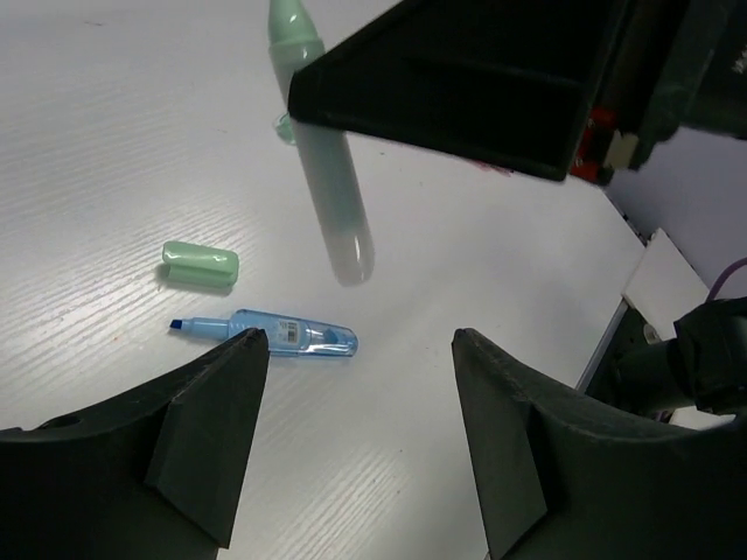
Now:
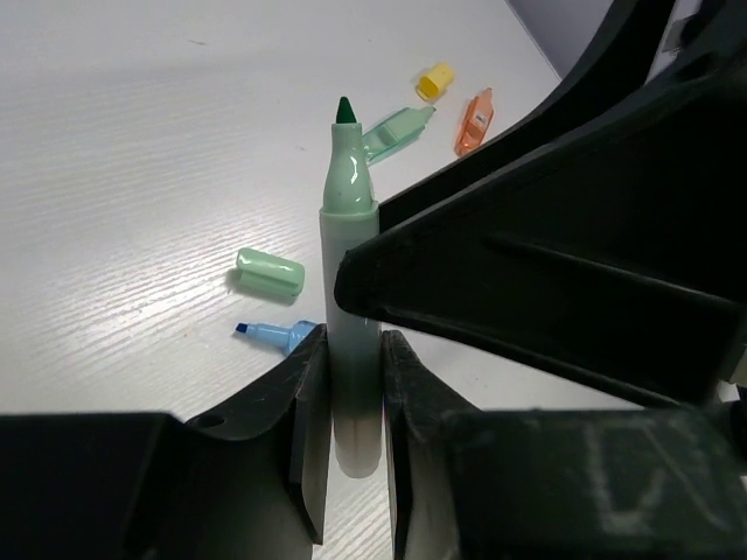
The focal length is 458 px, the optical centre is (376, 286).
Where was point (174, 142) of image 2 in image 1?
[80, 135]
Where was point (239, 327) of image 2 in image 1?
[174, 323]
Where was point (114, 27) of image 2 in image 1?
out of view
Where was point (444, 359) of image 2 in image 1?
[392, 332]
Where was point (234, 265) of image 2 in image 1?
[161, 260]
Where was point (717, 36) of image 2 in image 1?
moved
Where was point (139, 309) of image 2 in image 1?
[60, 317]
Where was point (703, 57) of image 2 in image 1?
moved
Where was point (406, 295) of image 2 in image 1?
moved
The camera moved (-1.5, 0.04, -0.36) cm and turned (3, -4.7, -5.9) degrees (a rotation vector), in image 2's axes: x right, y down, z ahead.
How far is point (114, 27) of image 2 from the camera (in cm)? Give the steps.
Same point in image 1: out of view, so can't triangulate
Depth ≈ 30.5 cm
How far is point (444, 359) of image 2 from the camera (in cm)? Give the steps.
Same point in image 1: (392, 332)
Lens distortion: small
Without the rotation = (392, 332) rotated by (-3, 4.7, 5.9) degrees = (424, 360)
Parallax in x = 424 - 444 = -20 px
Pixels from centre = 424 - 376 = 48 px
Depth = (focal length * move right - pixels from centre * move ahead) / parallax = (458 * (-1.5) - 48 * (-0.36)) / (-20) = (-687 - (-17.28)) / (-20) = -669.72 / (-20) = 33.5 cm
